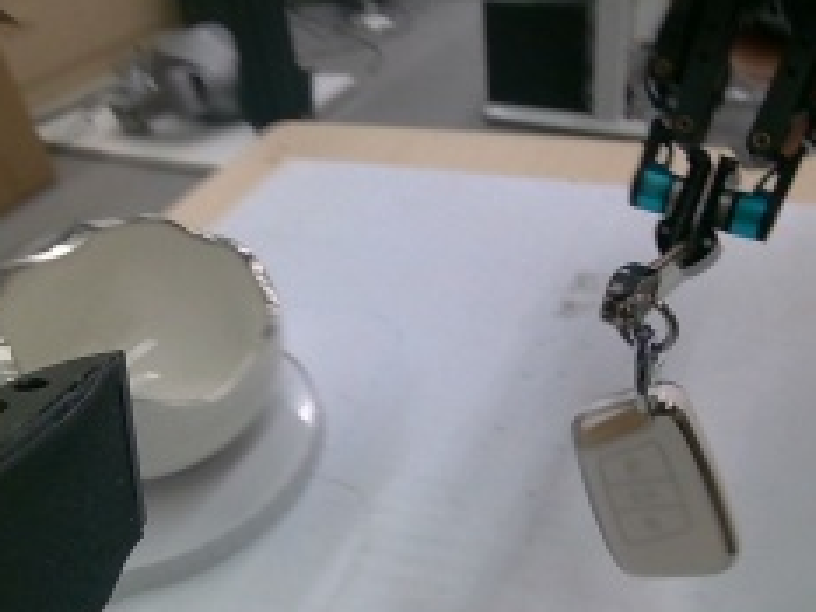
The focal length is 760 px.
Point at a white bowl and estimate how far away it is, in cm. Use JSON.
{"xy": [148, 288], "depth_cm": 39.5}
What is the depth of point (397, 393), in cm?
42.1
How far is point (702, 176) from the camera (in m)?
0.260
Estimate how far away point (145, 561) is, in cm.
32.9
